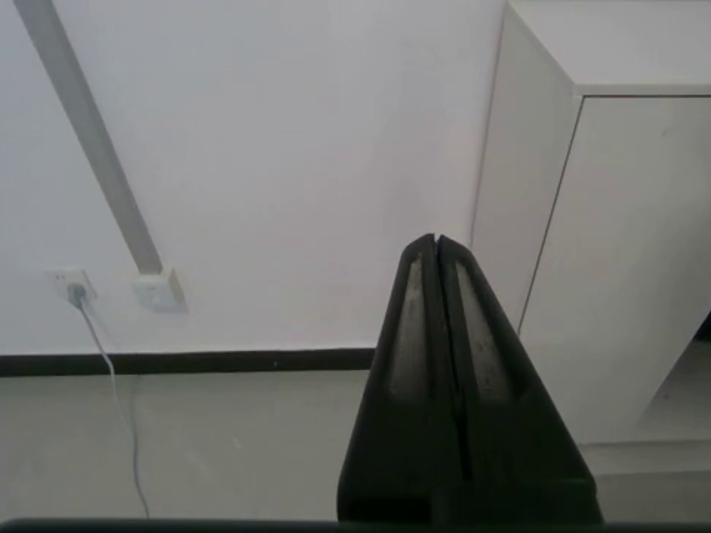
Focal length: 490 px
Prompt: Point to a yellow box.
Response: Can't see any yellow box.

Prompt: How far away does the spot at (298, 433) sit from the point where this was shot? Round it. Don't use digits.
Response: One hundred fifteen centimetres.

Prompt: Find the floor and give the pixel.
Response: (221, 444)

